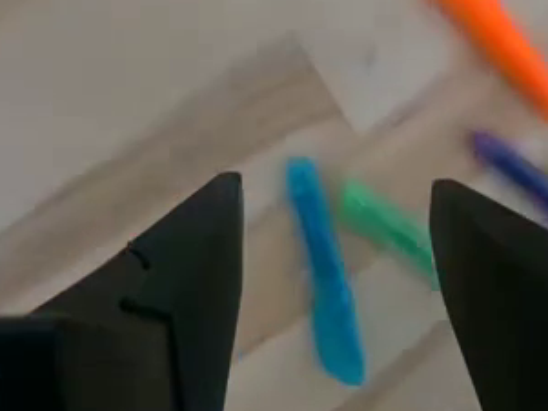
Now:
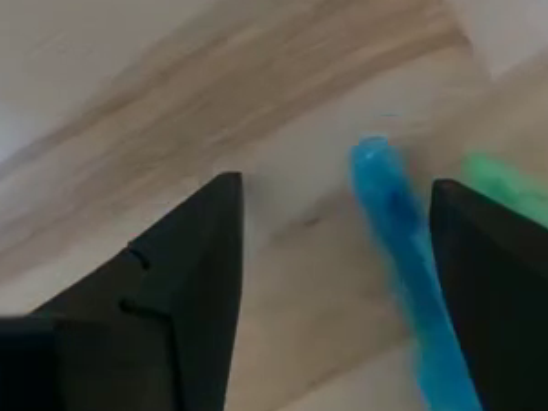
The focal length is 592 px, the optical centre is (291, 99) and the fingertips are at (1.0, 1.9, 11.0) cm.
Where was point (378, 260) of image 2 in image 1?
[295, 245]
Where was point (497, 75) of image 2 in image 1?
[360, 132]
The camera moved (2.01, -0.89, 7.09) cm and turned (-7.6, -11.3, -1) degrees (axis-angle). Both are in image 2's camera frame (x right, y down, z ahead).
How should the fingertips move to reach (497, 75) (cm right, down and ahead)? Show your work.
Same point in image 1: (360, 132)
Lens distortion: small
With the camera's turn undone = (360, 132) rotated by (7.6, 11.3, 1) degrees = (483, 55)
Disparity in y = 55 − 75 = -20 px
Pixels from centre = 55 − 99 = -44 px
Depth = (focal length × move down − pixels from centre × move ahead) / disparity = (592 × (-0.89) − (-44) × 7.09) / (-20) = (-526.88 − (-311.96)) / (-20) = -214.92 / (-20) = 10.7 cm
Right of the camera = (x − centre x) × depth / focal length = (497 − 291) × 10.7 / 592 = 3.7 cm
Down from the camera = (y − centre y) × depth / focal length = (75 − 99) × 10.7 / 592 = -0.4 cm
Offset = (right, down, depth) − fingertips = (3.7, -0.4, 10.7) − (1.0, 1.9, 11.0) = (2.7, -2.3, -0.3) cm
Between the fingers? no
